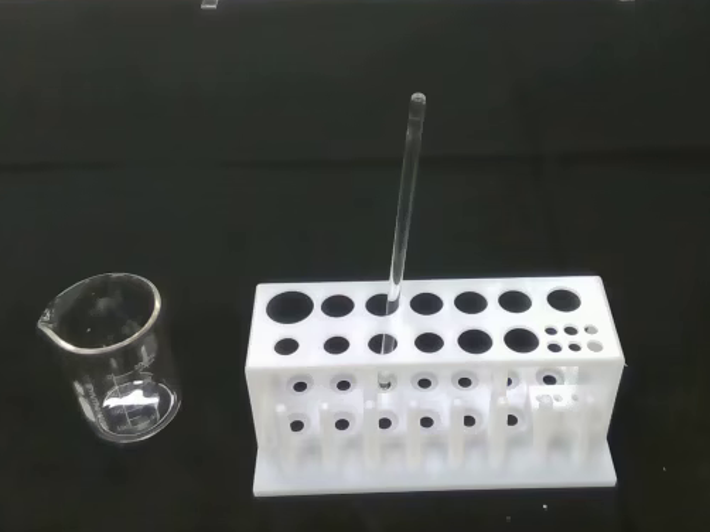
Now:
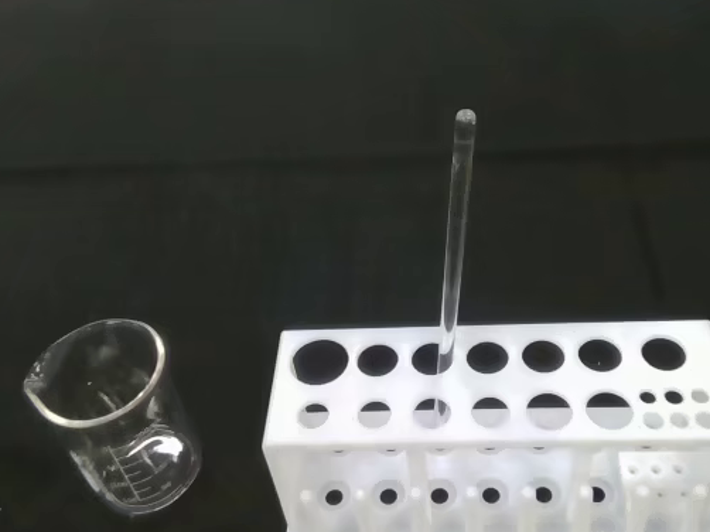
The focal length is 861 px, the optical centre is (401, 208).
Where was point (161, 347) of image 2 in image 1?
[158, 297]
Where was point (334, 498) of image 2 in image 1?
[296, 427]
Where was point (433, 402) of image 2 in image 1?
[383, 336]
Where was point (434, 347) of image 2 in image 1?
[384, 296]
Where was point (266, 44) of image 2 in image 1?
[224, 61]
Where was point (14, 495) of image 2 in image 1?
[16, 430]
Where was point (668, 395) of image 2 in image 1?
[566, 329]
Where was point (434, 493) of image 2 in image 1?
[380, 422]
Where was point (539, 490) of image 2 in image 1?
[465, 418]
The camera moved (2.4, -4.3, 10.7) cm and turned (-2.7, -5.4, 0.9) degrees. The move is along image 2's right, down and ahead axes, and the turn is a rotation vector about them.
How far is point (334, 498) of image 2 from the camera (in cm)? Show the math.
Same point in image 1: (296, 427)
Lens distortion: small
Corrected for the turn = (296, 427) rotated by (2.7, 5.4, -0.9) degrees = (381, 384)
Shift in y = 384 − 498 = -114 px
Pixels from centre = 384 − 208 = 176 px
Depth = (focal length × move down − pixels from centre × move ahead) / shift = (861 × (-4.3) − 176 × 10.7) / (-114) = (-3702.3 − 1883.2) / (-114) = -5585.5 / (-114) = 49.0 cm
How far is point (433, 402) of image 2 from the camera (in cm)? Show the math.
Same point in image 1: (383, 336)
Lens distortion: small
Corrected for the turn = (383, 336) rotated by (2.7, 5.4, -0.9) degrees = (466, 295)
Shift in y = 295 − 402 = -107 px
Pixels from centre = 295 − 208 = 87 px
Depth = (focal length × move down − pixels from centre × move ahead) / shift = (861 × (-4.3) − 87 × 10.7) / (-107) = (-3702.3 − 930.9) / (-107) = -4633.2 / (-107) = 43.3 cm
